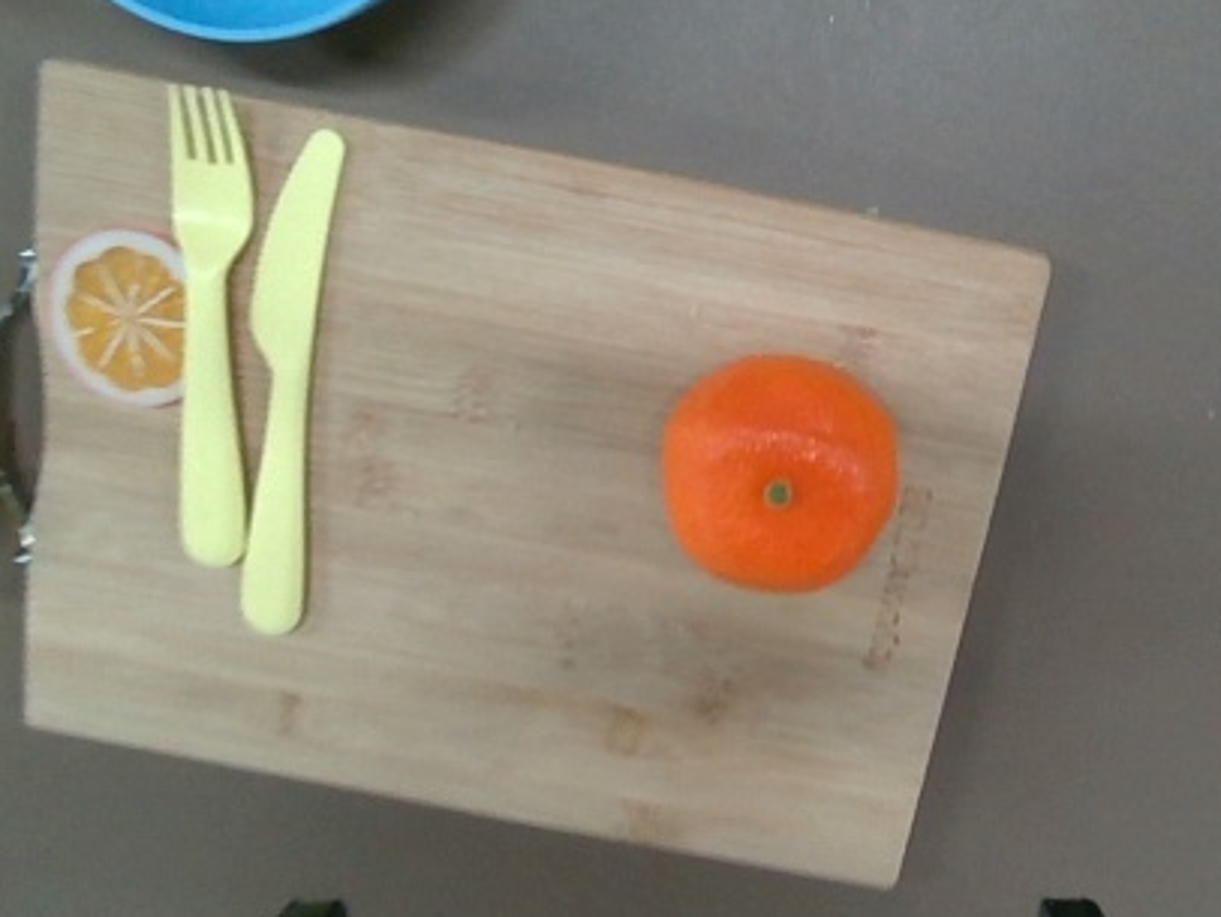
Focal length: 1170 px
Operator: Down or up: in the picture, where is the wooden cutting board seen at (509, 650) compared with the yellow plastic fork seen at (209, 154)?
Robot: down
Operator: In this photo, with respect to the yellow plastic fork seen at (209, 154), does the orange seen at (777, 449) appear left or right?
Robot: right
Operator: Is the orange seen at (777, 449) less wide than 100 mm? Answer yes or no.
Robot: yes
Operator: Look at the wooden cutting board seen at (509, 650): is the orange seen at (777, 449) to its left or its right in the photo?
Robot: right
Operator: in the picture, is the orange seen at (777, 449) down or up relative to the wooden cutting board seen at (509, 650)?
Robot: up
